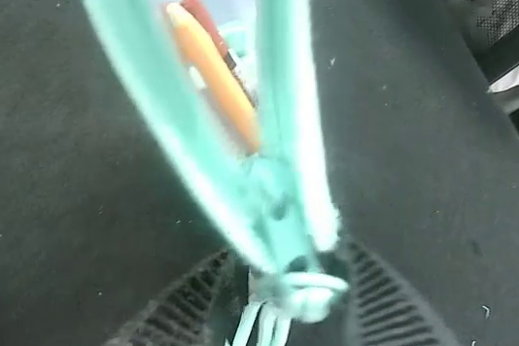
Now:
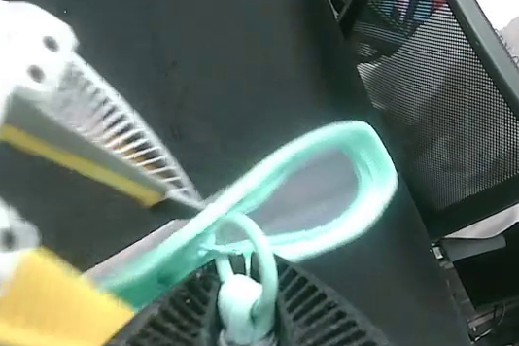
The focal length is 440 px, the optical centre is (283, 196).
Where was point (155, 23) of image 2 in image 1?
out of view
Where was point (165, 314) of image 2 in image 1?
on the gripper
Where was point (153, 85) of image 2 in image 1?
out of view
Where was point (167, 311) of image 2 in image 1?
on the gripper
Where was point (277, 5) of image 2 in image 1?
out of view
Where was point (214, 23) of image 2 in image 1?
out of view
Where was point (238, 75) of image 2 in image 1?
out of view
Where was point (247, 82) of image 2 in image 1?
out of view
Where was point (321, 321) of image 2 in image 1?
on the gripper
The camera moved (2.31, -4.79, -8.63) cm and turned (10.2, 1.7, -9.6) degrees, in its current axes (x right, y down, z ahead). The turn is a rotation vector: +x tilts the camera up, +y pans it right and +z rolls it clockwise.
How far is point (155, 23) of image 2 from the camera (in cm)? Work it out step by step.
Match in image 1: out of view, so can't triangulate
Depth ≈ 44.2 cm
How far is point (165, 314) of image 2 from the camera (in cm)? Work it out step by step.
Match in image 1: it moves with the camera, so can't triangulate
Depth ≈ 9.9 cm
